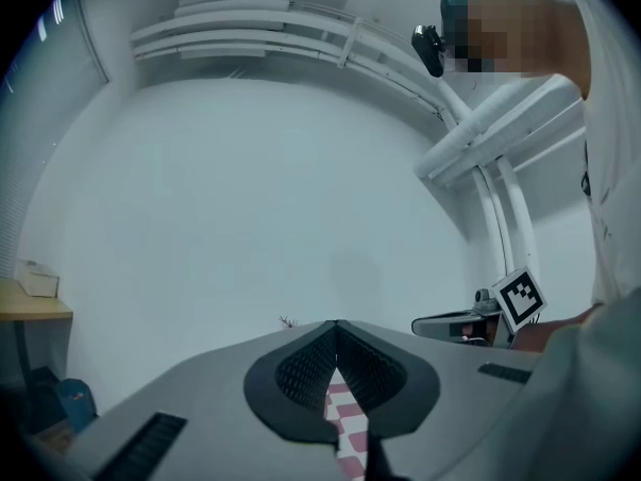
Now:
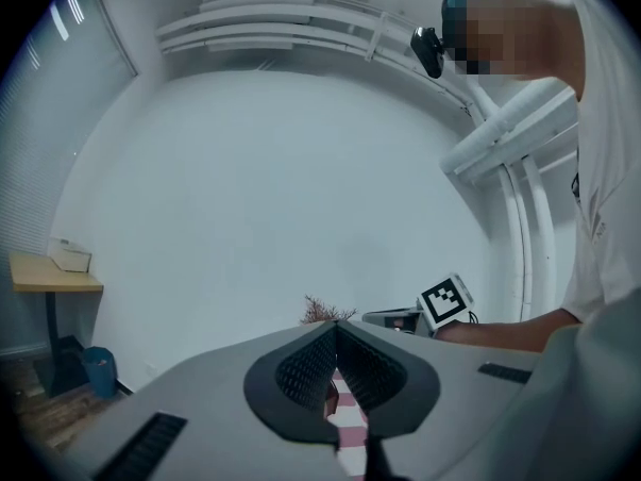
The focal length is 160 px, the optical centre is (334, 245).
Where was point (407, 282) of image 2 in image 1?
[388, 293]
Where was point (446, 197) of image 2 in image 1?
[422, 202]
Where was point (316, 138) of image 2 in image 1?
[285, 147]
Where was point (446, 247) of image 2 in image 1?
[425, 253]
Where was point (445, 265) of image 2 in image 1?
[426, 271]
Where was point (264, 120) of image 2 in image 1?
[231, 129]
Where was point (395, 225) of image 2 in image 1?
[372, 234]
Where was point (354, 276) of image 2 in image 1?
[331, 292]
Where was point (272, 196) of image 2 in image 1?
[238, 210]
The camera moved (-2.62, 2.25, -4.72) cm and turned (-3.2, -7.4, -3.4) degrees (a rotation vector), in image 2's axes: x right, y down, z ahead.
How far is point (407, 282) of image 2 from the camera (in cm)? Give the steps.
Match in image 1: (388, 293)
Lens distortion: small
With the camera's turn undone = (388, 293) rotated by (3.2, 7.4, 3.4) degrees = (408, 289)
Disparity in y = 289 - 282 = 7 px, too small to triangulate
Estimated depth ≈ 75.5 cm
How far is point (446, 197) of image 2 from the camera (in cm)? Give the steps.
Match in image 1: (422, 202)
Lens distortion: too large to triangulate
Estimated depth ≈ 93.3 cm
